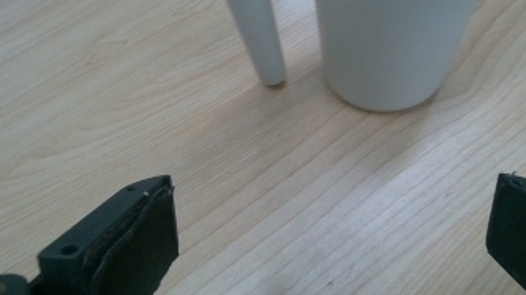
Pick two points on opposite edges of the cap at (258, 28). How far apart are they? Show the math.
Actual size ≈ 1.8 cm
Edge pixels: (240, 36), (273, 22)
Size in the image = √((273 - 240)² + (36 - 22)²) = 36 px
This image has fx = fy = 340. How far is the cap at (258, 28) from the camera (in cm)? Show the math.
Distance from the camera = focal length · actual size / size in the image = 340 · 1.8 / 36 = 17.0 cm
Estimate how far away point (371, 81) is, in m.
0.172
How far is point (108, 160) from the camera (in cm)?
20.0
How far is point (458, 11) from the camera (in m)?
0.139
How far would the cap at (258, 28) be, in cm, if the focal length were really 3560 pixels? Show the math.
Distance from the camera = focal length · actual size / size in the image = 3560 · 1.8 / 36 = 178.0 cm
